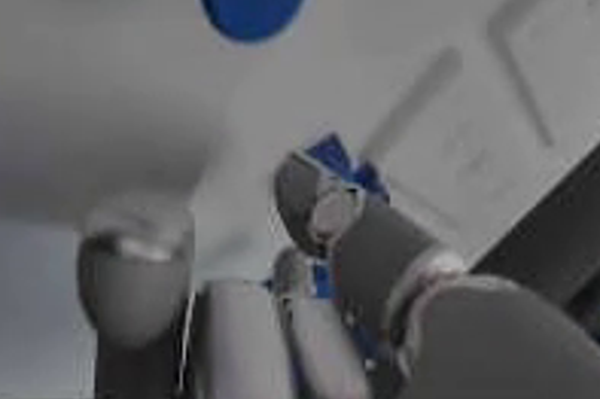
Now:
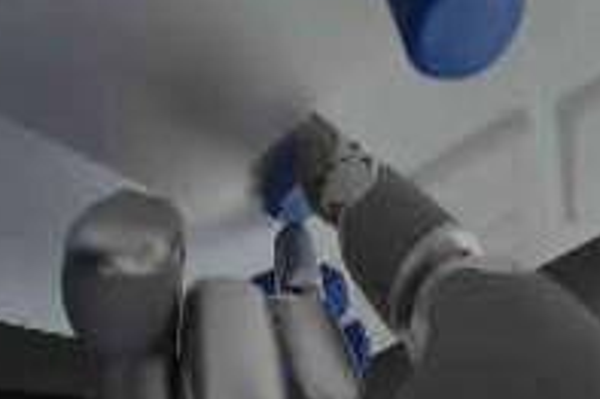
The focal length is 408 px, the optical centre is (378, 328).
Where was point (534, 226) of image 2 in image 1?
[511, 165]
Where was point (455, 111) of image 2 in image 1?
[382, 75]
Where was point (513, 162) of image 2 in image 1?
[458, 104]
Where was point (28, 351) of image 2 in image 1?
out of view
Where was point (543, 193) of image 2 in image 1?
[507, 125]
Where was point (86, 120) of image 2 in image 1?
[56, 199]
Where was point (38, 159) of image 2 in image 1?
[29, 247]
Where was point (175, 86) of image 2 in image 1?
[118, 146]
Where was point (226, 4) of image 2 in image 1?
[137, 63]
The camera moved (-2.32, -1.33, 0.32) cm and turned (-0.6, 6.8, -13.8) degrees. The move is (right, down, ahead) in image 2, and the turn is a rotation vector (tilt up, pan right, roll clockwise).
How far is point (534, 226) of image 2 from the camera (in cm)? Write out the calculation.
Match in image 1: (511, 165)
Lens distortion: too large to triangulate
Depth by eye ~ 21.8 cm
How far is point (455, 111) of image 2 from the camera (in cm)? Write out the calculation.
Match in image 1: (382, 75)
Lens distortion: too large to triangulate
Depth by eye ~ 13.0 cm
